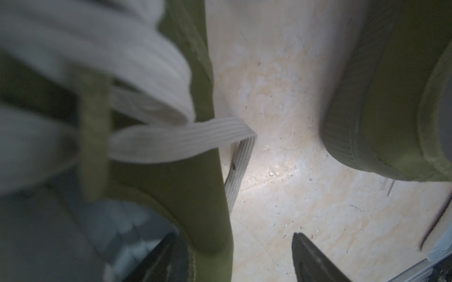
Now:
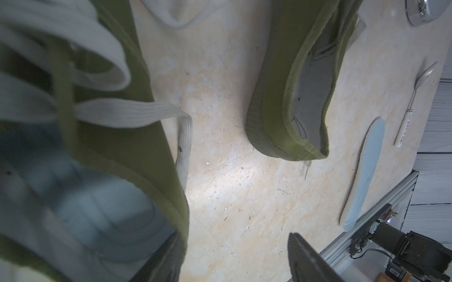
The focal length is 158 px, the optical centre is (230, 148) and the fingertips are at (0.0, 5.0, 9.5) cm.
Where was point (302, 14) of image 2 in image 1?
out of view
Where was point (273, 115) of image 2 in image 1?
[396, 118]
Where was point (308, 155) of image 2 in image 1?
[436, 176]
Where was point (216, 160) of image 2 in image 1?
[282, 170]
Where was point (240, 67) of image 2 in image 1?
[324, 50]
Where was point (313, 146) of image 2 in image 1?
[449, 164]
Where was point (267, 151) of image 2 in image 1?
[357, 164]
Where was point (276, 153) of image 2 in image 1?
[373, 168]
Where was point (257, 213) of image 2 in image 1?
[321, 231]
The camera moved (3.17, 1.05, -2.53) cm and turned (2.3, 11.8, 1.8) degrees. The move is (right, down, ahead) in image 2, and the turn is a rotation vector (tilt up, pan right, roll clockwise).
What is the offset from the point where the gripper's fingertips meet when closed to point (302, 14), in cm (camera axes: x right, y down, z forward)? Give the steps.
In image 1: out of view, so can't triangulate
Estimated depth ≈ 10.5 cm
Right of the camera ≈ 4.7 cm
Down from the camera ≈ -8.4 cm
From the fingertips = (right, down, depth) - fingertips = (4.7, -8.4, 10.5) - (0.0, 5.0, 9.5) = (4.7, -13.4, 1.0) cm
Between the fingers? no
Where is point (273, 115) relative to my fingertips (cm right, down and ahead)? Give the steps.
In image 1: (396, 118)
Lens distortion: small
With the camera's turn undone = (396, 118) rotated by (-2.3, -11.8, -1.8) degrees = (338, 125)
Shift in x = 338 - 273 = 65 px
Pixels from centre = 338 - 230 = 108 px
Depth = (focal length × move right - pixels from centre × move ahead) / shift = (158 × 3.17 - 108 × (-2.53)) / 65 = (500.86 - (-273.24)) / 65 = 774.1 / 65 = 11.9 cm
Right of the camera ≈ 3.2 cm
Down from the camera ≈ -2.3 cm
From the fingertips = (right, down, depth) - fingertips = (3.2, -2.3, 11.9) - (0.0, 5.0, 9.5) = (3.2, -7.3, 2.4) cm
Between the fingers? no
